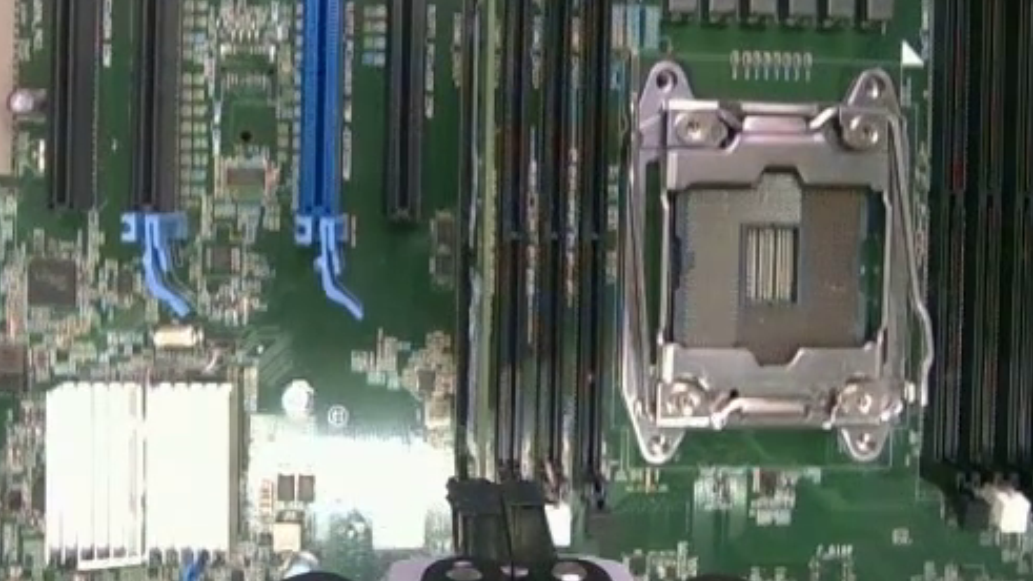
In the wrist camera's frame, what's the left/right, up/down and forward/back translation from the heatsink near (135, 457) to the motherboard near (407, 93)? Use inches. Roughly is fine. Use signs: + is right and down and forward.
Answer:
+3, -4, +0
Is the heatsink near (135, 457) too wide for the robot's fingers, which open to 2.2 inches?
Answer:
nope
